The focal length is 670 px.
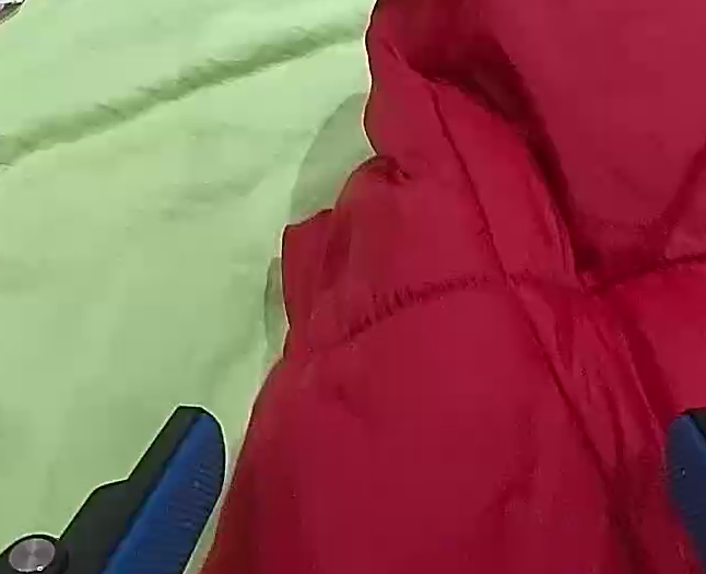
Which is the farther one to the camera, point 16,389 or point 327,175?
point 327,175

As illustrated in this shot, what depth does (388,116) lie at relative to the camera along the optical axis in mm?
176

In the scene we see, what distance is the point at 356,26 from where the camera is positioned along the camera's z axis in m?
0.328

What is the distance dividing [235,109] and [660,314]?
0.216 meters

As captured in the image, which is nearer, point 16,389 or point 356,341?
point 356,341

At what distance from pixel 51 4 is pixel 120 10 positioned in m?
0.047

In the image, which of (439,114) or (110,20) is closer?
(439,114)

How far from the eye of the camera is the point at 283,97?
1.002 feet

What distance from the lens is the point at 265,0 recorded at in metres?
0.325

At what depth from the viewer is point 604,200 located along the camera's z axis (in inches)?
6.32

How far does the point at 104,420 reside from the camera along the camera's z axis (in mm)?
221

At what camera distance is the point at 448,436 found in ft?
0.421

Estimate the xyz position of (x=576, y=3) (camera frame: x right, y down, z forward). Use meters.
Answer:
(0.061, -0.079, 0.169)

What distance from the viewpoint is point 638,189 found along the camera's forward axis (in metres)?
0.160

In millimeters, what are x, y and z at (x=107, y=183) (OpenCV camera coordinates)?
(-107, -43, 276)

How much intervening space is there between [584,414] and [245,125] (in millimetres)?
214

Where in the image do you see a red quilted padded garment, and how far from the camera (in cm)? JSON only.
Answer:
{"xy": [694, 284], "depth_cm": 15.4}

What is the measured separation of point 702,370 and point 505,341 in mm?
48
